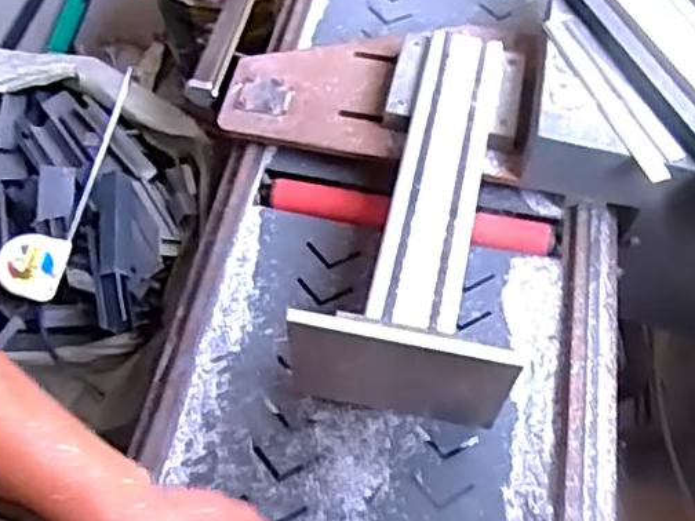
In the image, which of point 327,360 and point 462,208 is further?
point 462,208

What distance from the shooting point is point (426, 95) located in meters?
0.82

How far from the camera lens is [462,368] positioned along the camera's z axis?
607 millimetres

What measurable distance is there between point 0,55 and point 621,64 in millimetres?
749

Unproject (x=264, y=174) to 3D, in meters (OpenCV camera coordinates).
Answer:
(-0.090, -0.096, 0.876)

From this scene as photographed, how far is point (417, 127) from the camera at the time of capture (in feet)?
2.66

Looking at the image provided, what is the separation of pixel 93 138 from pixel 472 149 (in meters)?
0.46

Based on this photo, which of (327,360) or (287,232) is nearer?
(327,360)

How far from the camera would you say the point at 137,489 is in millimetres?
488

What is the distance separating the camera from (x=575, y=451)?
0.70m

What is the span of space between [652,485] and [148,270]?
87.4cm

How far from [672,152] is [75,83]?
2.321 ft

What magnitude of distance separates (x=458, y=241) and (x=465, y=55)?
0.744 ft

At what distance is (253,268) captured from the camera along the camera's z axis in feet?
2.66

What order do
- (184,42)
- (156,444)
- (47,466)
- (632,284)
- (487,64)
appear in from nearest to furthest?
(47,466)
(156,444)
(487,64)
(632,284)
(184,42)

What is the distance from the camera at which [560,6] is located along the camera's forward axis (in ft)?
2.79

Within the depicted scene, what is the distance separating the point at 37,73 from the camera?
1.01 m

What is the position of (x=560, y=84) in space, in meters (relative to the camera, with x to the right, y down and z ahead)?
(0.218, -0.179, 0.783)

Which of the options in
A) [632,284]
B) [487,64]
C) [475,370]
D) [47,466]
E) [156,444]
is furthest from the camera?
[632,284]

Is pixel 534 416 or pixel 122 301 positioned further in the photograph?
pixel 122 301

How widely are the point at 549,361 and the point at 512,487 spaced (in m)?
0.13

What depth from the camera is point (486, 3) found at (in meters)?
1.03

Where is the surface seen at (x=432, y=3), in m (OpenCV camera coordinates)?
(0.113, -0.338, 1.015)
